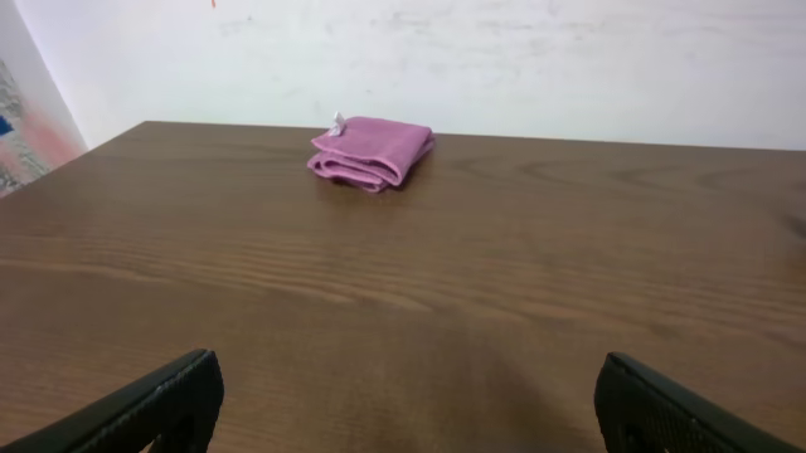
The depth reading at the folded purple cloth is 46.4 centimetres.
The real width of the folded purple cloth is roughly 11.9 centimetres.
